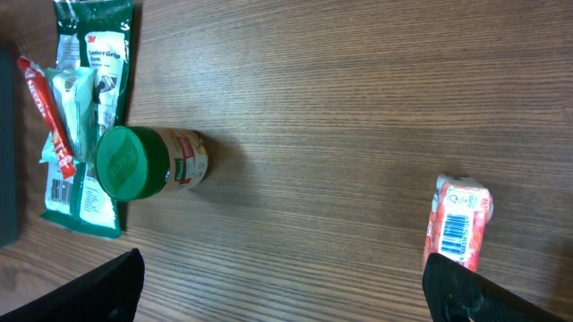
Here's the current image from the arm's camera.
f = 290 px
Pushing the green lid at (132, 155) to the packet at (94, 21) moves it, in depth from the camera, farther
Toward the packet at (94, 21), the green-lidded jar at (149, 161) must move in the image in this vertical direction: up.
depth from camera, the packet at (94, 21) vs the green-lidded jar at (149, 161): farther
To be horizontally centred in the photo, the green lid at (132, 155) would need to move right.
Centring the packet at (94, 21) horizontally in the photo means moving it to the right.
